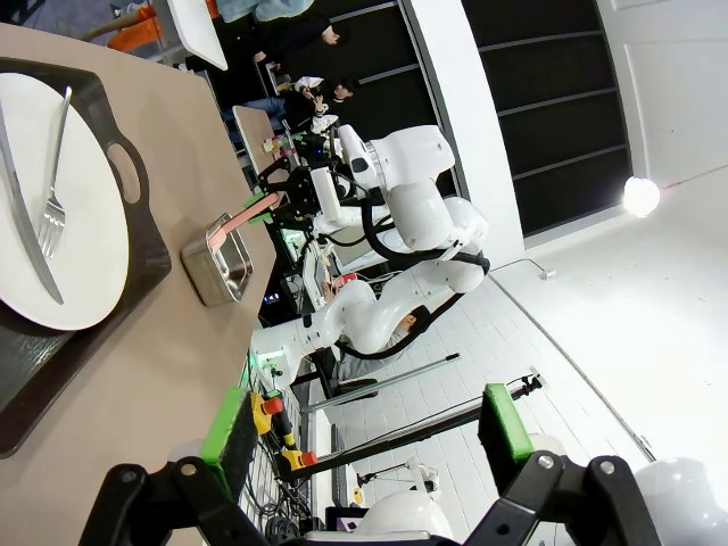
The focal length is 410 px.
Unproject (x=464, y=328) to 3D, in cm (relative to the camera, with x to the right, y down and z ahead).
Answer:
(109.5, 52.6, 434.6)

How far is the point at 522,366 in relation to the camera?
11.283ft

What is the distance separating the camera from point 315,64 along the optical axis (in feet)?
14.87

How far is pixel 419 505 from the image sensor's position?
0.48 meters

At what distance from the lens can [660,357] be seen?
2.77 meters

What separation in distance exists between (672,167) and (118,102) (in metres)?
5.96

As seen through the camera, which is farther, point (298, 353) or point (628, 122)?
point (628, 122)

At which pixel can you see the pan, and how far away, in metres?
[217, 267], 0.593 metres

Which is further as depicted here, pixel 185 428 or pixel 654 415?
pixel 654 415

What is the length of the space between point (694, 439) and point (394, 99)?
4718 mm

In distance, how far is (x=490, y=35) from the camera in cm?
441.1

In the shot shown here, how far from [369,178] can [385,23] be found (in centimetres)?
484.1

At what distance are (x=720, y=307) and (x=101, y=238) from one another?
14.421ft

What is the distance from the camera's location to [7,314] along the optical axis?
0.23 m

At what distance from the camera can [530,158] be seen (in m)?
5.05

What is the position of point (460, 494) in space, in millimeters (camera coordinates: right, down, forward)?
(679, 1503, 2575)

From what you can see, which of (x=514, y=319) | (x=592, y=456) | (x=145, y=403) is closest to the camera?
(x=145, y=403)

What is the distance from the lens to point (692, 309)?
3.02m
